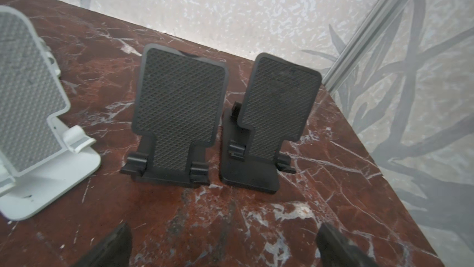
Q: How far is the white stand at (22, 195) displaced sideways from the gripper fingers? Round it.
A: Just about 15 centimeters left.
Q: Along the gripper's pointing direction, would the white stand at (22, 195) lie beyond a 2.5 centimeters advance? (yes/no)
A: Yes
